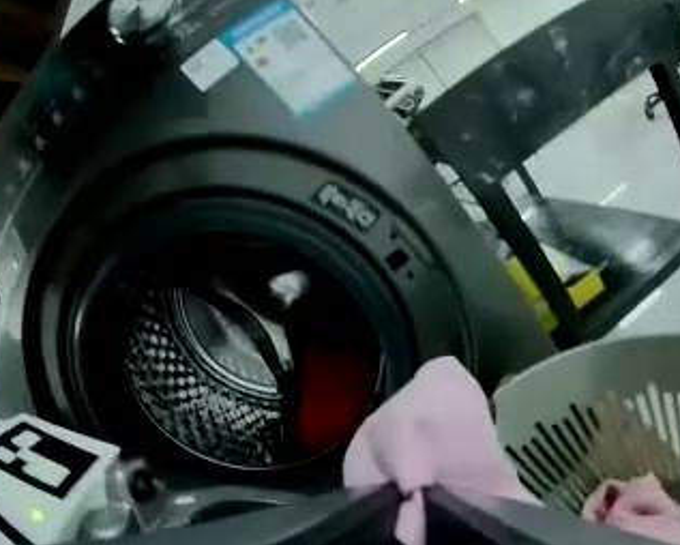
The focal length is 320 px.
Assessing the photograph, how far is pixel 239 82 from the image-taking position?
0.258 m

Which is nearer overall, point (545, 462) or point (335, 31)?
point (545, 462)

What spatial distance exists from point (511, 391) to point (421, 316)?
0.376 ft

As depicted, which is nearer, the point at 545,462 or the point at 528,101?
the point at 545,462

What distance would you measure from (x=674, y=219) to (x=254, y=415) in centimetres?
106.4

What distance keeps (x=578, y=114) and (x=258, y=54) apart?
0.432 m

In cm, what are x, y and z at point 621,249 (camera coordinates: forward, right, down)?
(57.9, 64.1, -7.7)

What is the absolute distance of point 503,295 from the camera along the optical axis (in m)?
0.309

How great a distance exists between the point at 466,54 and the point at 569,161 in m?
3.089

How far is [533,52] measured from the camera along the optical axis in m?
0.368

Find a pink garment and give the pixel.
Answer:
[427, 428]

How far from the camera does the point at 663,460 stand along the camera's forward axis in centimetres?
20.8

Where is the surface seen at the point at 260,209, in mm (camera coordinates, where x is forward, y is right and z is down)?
(287, -69, -55)

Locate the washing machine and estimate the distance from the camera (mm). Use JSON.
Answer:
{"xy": [155, 202], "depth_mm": 279}

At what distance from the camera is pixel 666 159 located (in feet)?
4.168

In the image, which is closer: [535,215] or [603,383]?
[603,383]

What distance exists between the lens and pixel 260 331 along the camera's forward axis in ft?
2.463

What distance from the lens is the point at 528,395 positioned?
255mm

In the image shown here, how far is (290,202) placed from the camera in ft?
0.943
